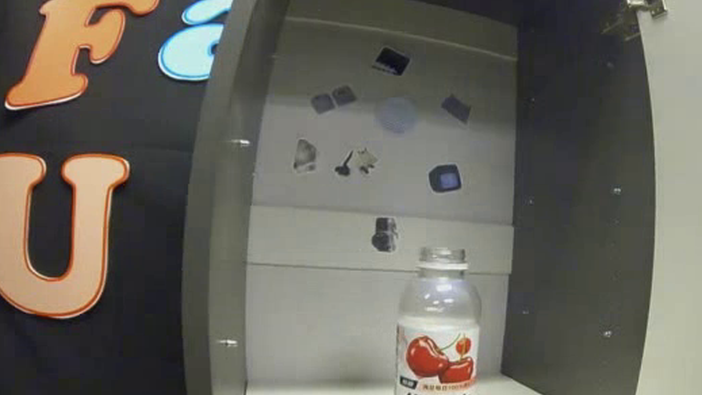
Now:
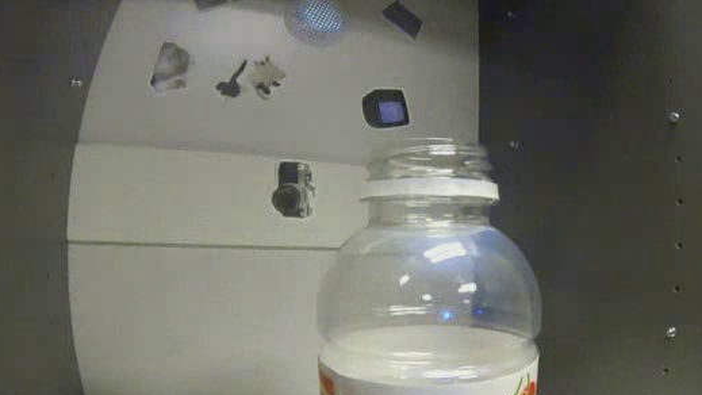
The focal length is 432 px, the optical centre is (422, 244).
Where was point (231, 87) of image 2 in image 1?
[344, 169]
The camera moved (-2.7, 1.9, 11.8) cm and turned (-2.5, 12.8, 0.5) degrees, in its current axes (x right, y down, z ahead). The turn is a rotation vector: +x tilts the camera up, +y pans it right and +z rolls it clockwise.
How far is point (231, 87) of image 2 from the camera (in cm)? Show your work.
Same point in image 1: (344, 169)
Lens distortion: too large to triangulate
Depth ≈ 27.4 cm
